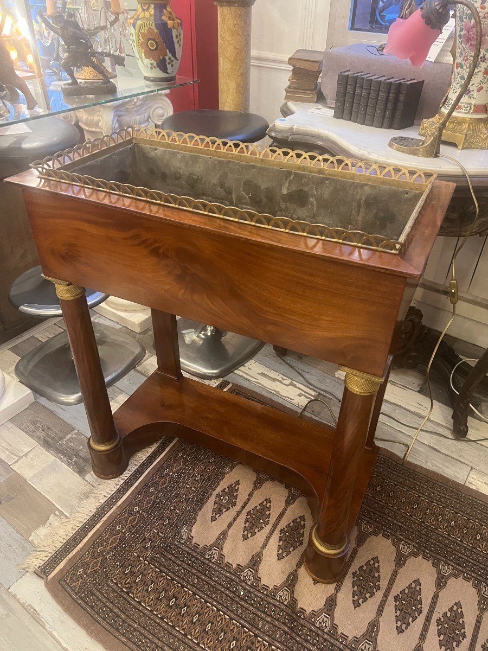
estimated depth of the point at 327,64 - 1.90 m
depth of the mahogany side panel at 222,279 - 1.21 m
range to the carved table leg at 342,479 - 1.31 m
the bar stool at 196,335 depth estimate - 2.22 m
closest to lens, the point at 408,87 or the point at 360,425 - the point at 360,425
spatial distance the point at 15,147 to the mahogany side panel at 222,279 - 0.91 m
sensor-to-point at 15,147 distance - 1.80 m
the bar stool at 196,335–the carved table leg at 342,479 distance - 1.01 m
